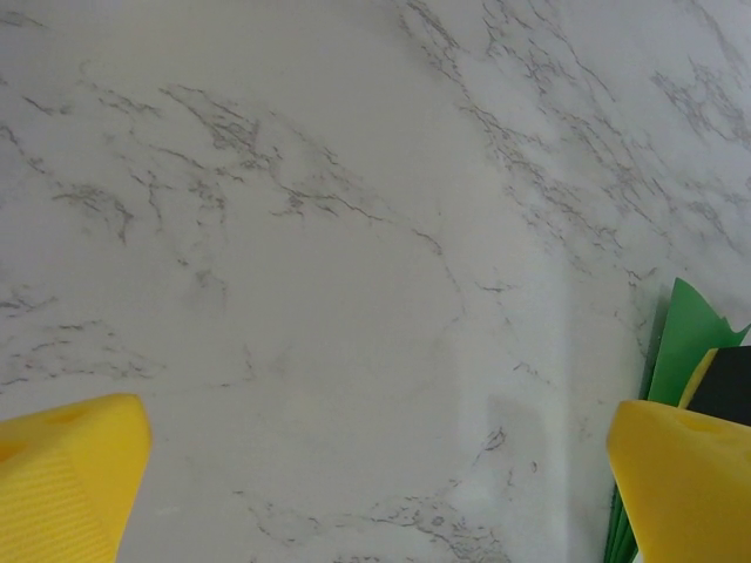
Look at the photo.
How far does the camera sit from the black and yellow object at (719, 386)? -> 20.5 centimetres, roughly.
